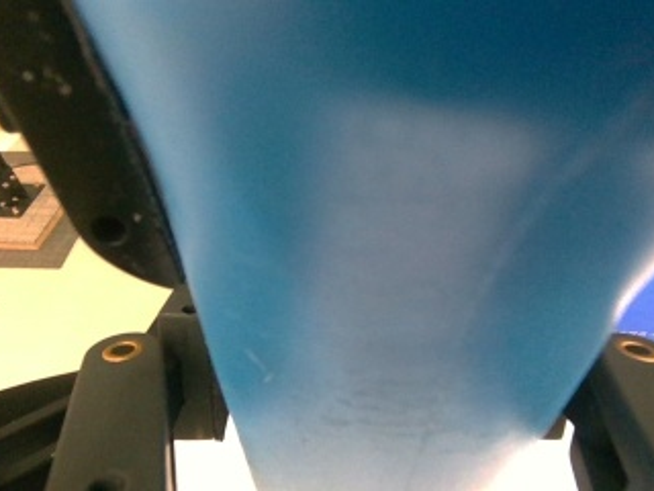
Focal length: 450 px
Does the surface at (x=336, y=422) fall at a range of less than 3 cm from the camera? nope
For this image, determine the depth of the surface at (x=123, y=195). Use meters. 0.061 m
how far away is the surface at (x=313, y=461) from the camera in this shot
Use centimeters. 7.3 cm
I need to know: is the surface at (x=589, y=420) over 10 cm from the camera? nope
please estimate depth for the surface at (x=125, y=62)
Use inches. 1.8 in
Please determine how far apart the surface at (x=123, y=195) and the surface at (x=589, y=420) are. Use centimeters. 8.1 cm
